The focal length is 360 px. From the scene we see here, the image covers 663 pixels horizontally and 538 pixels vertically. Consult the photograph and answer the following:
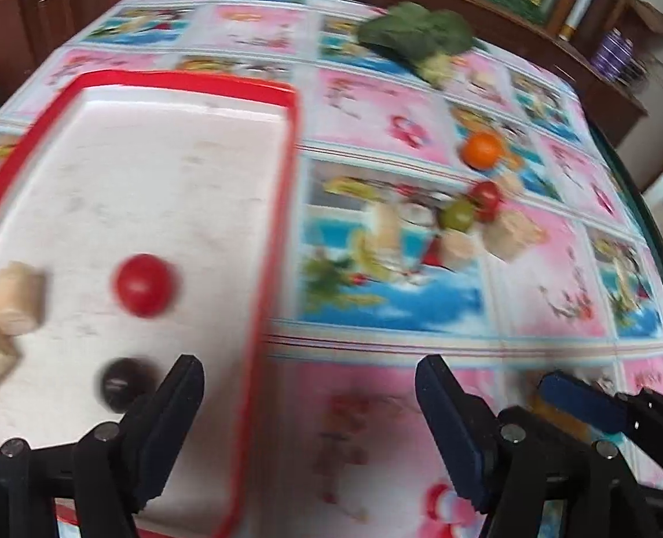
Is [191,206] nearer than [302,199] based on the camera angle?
Yes

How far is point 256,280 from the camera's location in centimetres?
19.0

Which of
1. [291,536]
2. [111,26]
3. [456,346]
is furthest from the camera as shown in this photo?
[111,26]

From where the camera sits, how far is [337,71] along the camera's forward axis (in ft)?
1.08

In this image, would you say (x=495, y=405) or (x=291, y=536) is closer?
(x=291, y=536)

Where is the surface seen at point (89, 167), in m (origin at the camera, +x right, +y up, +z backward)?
(-0.170, 0.072, -0.202)

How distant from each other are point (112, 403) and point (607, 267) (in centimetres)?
41.0

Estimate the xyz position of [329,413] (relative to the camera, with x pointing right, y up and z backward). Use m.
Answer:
(0.000, -0.071, -0.166)

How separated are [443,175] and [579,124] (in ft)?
1.29

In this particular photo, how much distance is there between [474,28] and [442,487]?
137.7cm

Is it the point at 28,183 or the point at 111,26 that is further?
the point at 111,26

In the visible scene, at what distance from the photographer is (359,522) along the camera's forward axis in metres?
0.14

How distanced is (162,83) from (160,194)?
0.11m

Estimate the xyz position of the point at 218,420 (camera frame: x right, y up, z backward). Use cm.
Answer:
(-5.2, -7.1, -14.9)

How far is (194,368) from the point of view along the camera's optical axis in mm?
99

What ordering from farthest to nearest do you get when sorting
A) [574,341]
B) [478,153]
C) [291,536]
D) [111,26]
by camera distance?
1. [111,26]
2. [478,153]
3. [574,341]
4. [291,536]

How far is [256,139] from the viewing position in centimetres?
24.6

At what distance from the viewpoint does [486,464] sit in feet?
0.22

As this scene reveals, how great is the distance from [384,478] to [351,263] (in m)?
0.12

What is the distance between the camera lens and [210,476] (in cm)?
13.5

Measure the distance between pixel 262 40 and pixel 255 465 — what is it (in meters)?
0.41

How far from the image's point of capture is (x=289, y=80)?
11.90 inches

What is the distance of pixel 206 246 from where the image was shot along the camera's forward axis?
0.634ft
